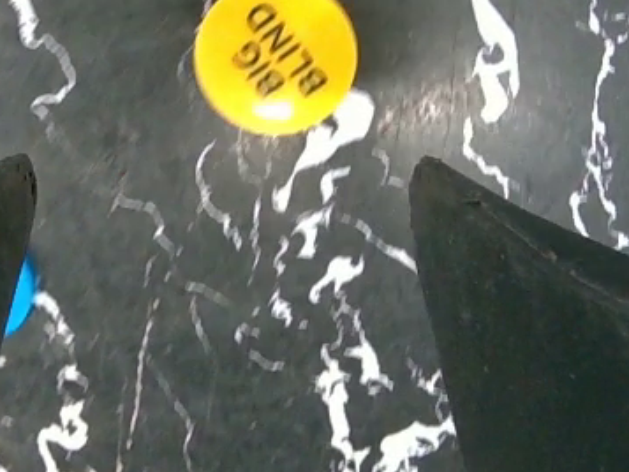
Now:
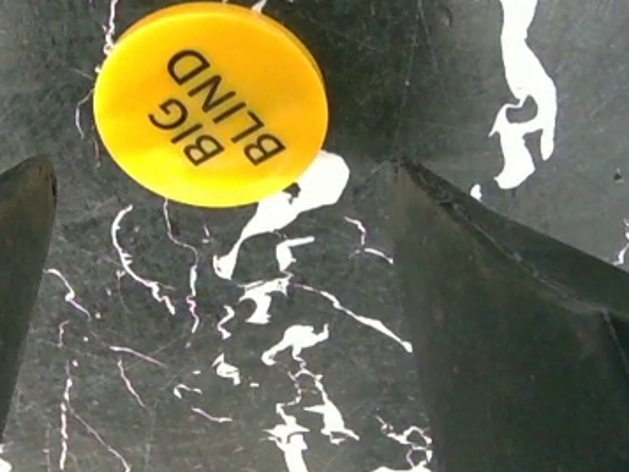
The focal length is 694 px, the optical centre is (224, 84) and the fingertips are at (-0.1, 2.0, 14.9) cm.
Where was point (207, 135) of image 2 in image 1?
[273, 71]
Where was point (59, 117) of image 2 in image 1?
[166, 68]
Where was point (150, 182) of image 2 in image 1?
[231, 114]
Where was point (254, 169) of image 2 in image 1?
[305, 101]
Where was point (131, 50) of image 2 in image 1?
[223, 9]
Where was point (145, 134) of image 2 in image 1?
[230, 72]
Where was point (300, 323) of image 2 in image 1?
[340, 255]
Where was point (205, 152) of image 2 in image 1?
[271, 85]
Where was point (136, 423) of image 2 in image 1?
[202, 372]
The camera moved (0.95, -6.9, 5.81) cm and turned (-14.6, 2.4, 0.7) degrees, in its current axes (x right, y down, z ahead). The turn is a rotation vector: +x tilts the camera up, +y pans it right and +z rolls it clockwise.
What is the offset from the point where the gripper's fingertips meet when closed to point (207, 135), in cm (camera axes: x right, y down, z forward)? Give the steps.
Match in image 1: (273, 71)
Lens distortion: small
With the camera's turn undone = (273, 71) rotated by (14.6, -2.4, -0.7) degrees = (244, -111)
Disparity in y = -111 - 135 = -246 px
Pixels from centre = -111 - 84 = -195 px
Depth = (focal length × move down - pixels from centre × move ahead) / disparity = (694 × (-6.9) - (-195) × 5.81) / (-246) = (-4788.6 - (-1132.95)) / (-246) = -3655.65 / (-246) = 14.9 cm
Right of the camera = (x - centre x) × depth / focal length = (207 - 224) × 14.9 / 694 = -0.4 cm
Down from the camera = (y - centre y) × depth / focal length = (135 - 84) × 14.9 / 694 = 1.1 cm
From the fingertips = (right, down, depth) - fingertips = (-0.4, 1.1, 14.9) - (-0.1, 2.0, 14.9) = (-0.3, -0.9, 0.0) cm
Between the fingers? maybe
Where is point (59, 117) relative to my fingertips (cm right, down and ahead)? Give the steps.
Match in image 1: (166, 68)
Lens distortion: small
With the camera's turn undone = (166, 68) rotated by (14.6, -2.4, -0.7) degrees = (132, -114)
Disparity in y = -114 - 117 = -231 px
Pixels from centre = -114 - 84 = -198 px
Depth = (focal length × move down - pixels from centre × move ahead) / disparity = (694 × (-6.9) - (-198) × 5.81) / (-231) = (-4788.6 - (-1150.38)) / (-231) = -3638.22 / (-231) = 15.7 cm
Right of the camera = (x - centre x) × depth / focal length = (59 - 224) × 15.7 / 694 = -3.7 cm
Down from the camera = (y - centre y) × depth / focal length = (117 - 84) × 15.7 / 694 = 0.7 cm
From the fingertips = (right, down, depth) - fingertips = (-3.7, 0.7, 15.7) - (-0.1, 2.0, 14.9) = (-3.6, -1.3, 0.8) cm
Between the fingers? no
